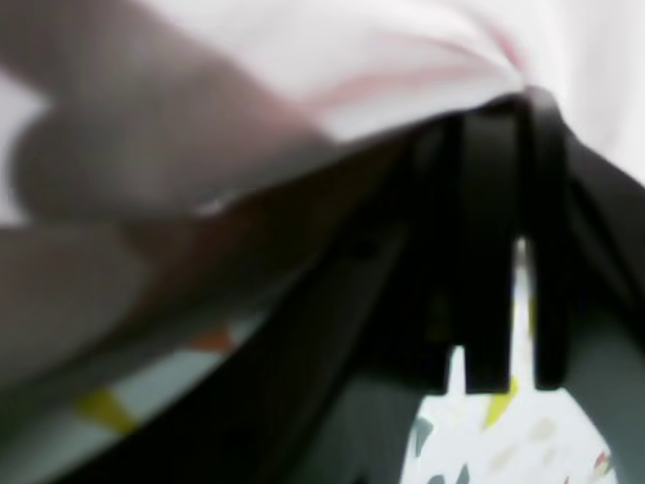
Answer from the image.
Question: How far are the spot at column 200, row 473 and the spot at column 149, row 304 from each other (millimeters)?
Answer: approx. 48 millimeters

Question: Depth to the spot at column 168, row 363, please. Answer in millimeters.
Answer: approx. 109 millimeters

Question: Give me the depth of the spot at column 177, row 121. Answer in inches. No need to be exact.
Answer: approx. 4 inches

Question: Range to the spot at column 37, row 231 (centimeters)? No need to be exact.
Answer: approx. 10 centimeters

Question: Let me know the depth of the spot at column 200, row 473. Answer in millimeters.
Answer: approx. 61 millimeters

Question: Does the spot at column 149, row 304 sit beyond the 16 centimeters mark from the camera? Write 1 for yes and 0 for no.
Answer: 0

